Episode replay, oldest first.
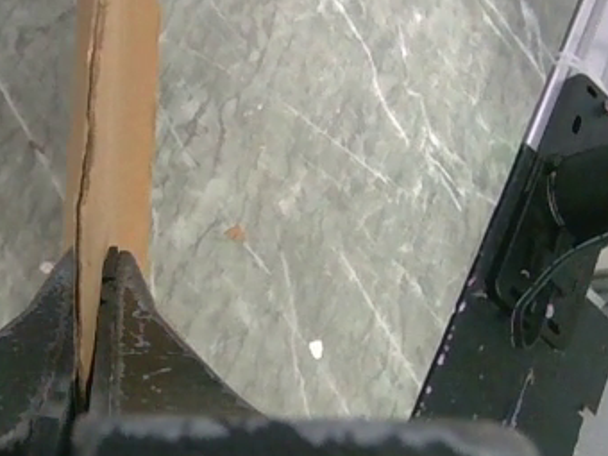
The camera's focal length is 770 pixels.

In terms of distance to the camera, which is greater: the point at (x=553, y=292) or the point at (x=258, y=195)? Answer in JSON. {"result": "point at (x=553, y=292)"}
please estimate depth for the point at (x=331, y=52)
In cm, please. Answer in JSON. {"result_cm": 49.2}
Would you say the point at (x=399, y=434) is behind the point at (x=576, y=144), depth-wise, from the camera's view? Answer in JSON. {"result": false}
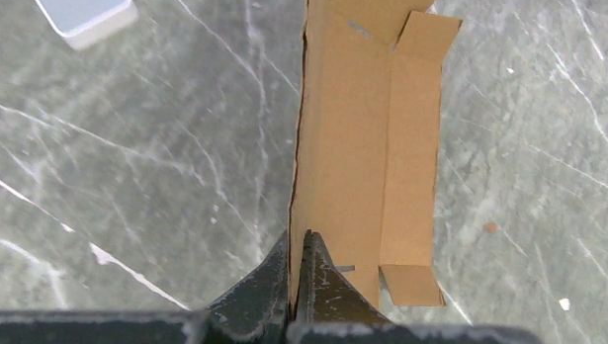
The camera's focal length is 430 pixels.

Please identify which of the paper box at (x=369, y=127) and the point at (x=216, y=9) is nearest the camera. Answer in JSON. {"result": "paper box at (x=369, y=127)"}
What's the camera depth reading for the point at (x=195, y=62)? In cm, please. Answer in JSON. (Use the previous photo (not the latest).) {"result_cm": 43.4}
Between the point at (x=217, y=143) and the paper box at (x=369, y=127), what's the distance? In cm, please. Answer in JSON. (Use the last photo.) {"result_cm": 13.6}
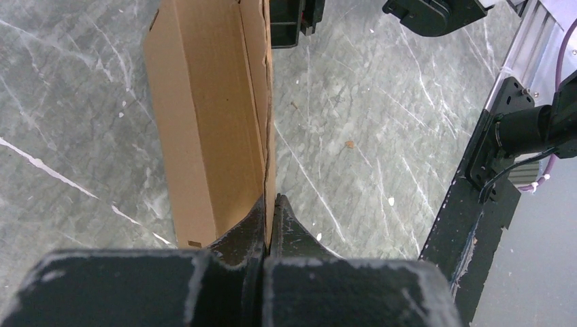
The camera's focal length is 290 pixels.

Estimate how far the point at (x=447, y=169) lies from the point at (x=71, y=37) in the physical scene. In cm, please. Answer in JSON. {"result_cm": 44.7}
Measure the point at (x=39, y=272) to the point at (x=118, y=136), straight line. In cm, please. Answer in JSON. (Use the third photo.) {"result_cm": 25.7}
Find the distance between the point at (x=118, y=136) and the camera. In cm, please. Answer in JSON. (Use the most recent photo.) {"result_cm": 25.7}
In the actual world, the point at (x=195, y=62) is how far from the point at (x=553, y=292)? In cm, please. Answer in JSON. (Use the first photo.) {"result_cm": 27.5}
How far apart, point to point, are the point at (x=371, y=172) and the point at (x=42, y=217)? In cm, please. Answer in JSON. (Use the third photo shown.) {"result_cm": 32.2}
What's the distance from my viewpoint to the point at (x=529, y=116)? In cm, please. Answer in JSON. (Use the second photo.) {"result_cm": 39.1}
